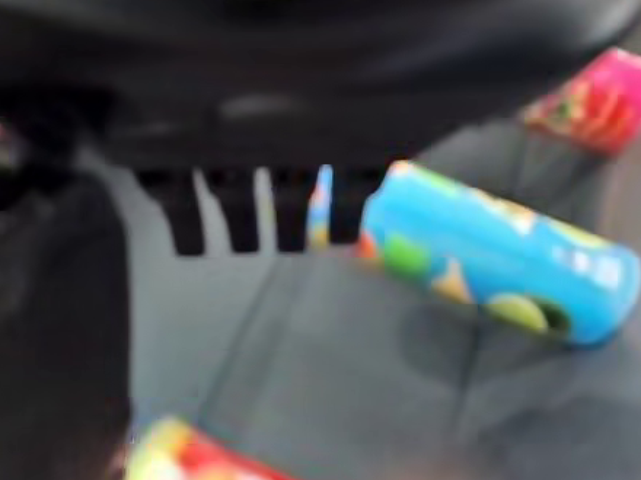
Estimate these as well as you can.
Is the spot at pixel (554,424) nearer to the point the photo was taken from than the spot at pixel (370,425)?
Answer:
Yes
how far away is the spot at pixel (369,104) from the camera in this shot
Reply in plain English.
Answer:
It's roughly 0.058 meters from the lens.
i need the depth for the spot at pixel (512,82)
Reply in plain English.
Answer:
Around 0.057 meters.
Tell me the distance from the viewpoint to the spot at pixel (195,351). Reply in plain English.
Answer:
It's about 0.392 meters away.
